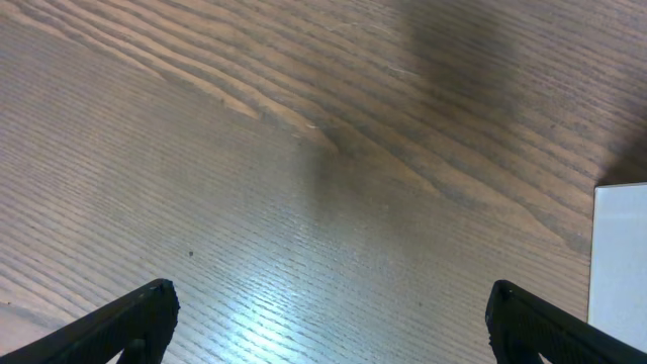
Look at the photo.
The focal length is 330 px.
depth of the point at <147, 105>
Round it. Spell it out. Twenty-four centimetres
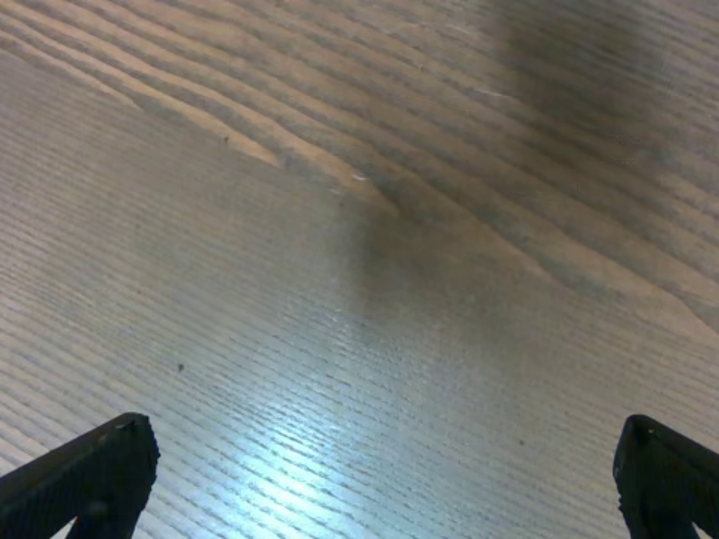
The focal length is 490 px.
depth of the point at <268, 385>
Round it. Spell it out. Twenty-two centimetres
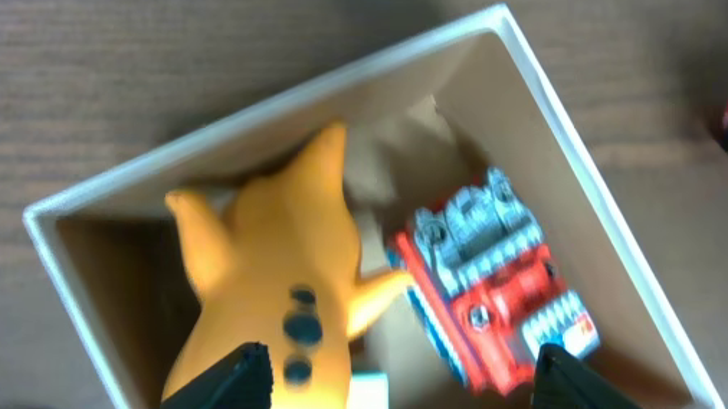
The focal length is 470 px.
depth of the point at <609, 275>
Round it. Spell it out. Twenty centimetres
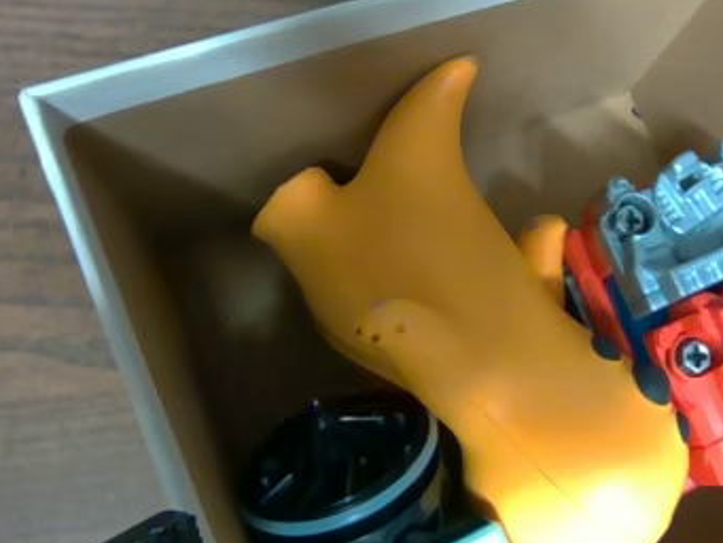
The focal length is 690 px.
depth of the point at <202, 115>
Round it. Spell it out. Seventeen centimetres
